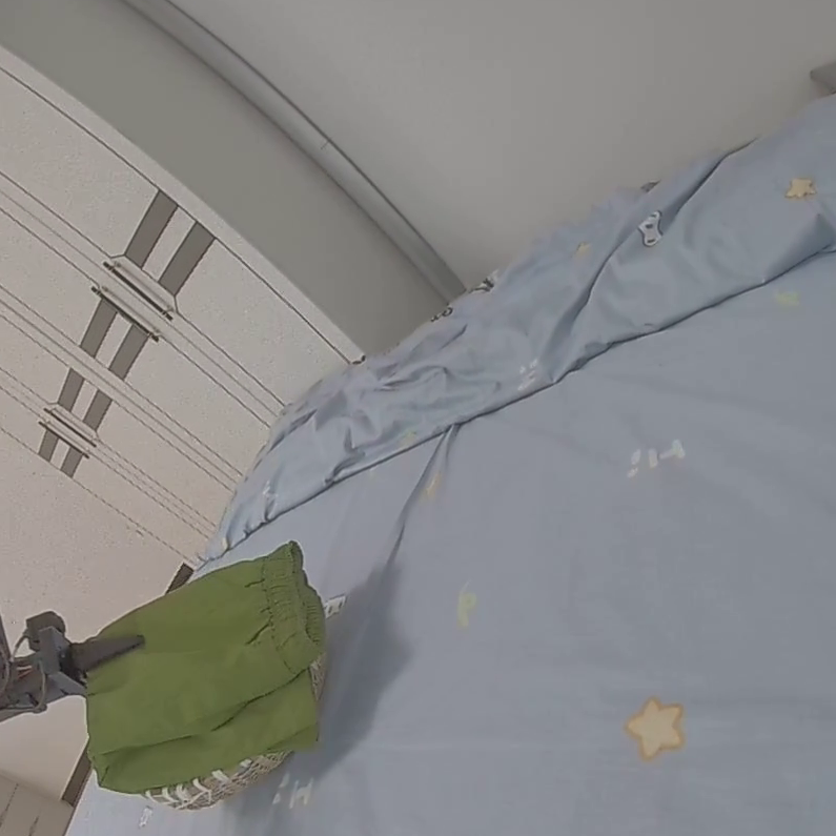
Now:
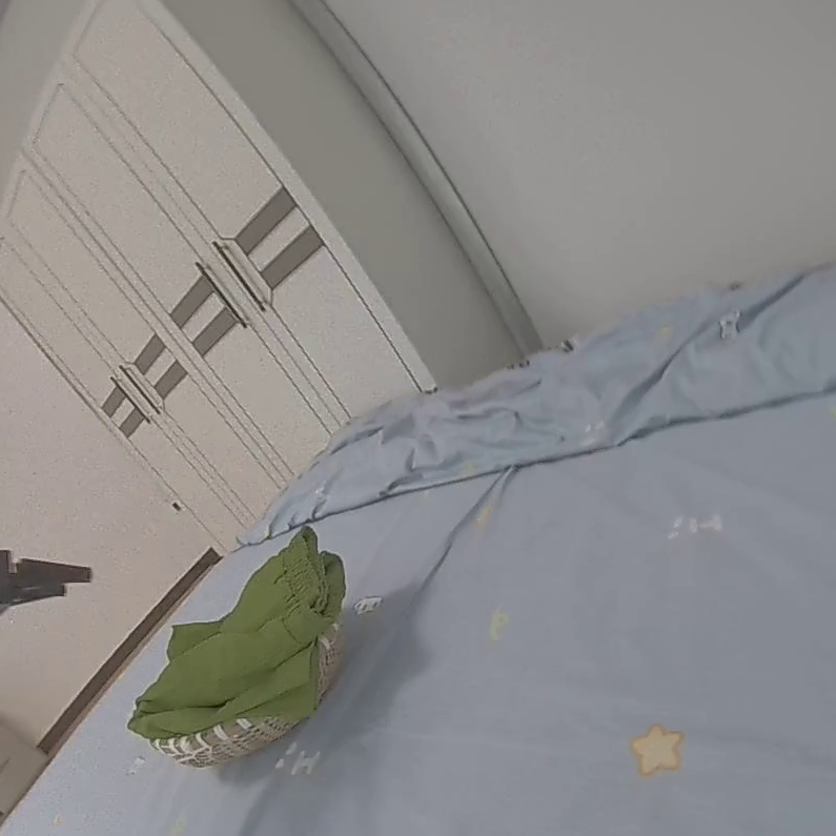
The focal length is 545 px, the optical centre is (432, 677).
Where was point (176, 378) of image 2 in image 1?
[102, 407]
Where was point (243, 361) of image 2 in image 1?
[164, 374]
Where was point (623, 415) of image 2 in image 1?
[556, 348]
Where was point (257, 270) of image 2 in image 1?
[154, 281]
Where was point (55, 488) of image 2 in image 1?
[14, 544]
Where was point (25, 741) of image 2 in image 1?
[49, 798]
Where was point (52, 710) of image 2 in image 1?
[66, 762]
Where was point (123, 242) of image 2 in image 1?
[15, 286]
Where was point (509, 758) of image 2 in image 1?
[502, 760]
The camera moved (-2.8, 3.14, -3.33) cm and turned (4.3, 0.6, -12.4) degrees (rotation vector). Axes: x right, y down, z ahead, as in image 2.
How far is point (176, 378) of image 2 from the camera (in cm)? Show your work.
Same point in image 1: (102, 407)
Lens distortion: too large to triangulate
Estimated depth ~ 169.9 cm
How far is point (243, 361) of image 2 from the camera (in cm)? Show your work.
Same point in image 1: (164, 374)
Lens distortion: too large to triangulate
Estimated depth ~ 152.6 cm
